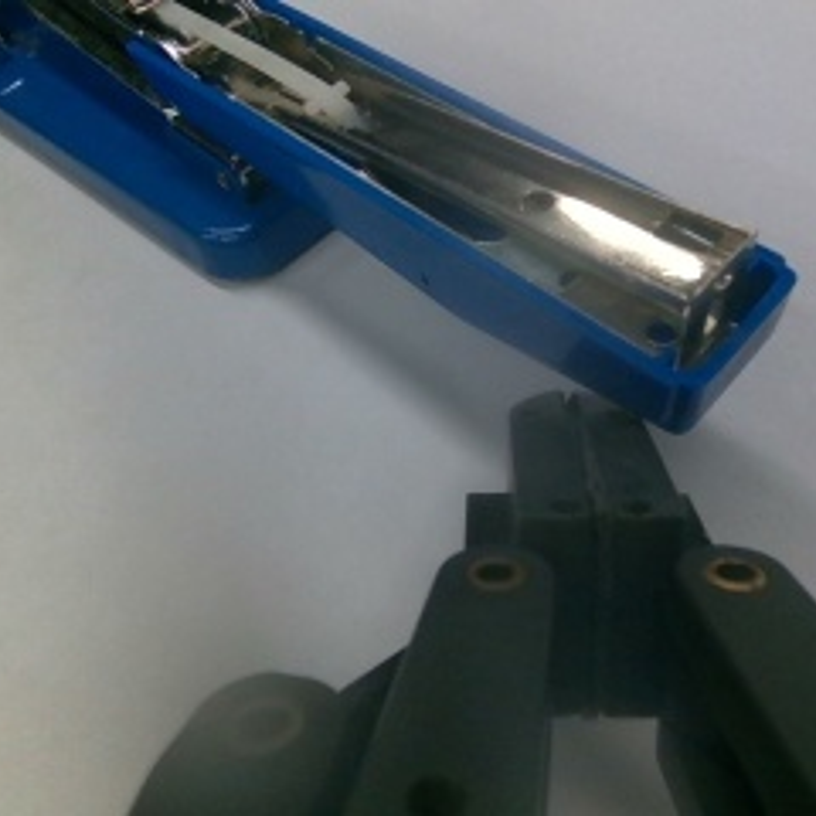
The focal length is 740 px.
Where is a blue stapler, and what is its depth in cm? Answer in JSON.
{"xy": [239, 127], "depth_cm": 11.6}
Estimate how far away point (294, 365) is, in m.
0.127
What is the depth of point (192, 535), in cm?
11.2
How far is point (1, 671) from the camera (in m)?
0.102
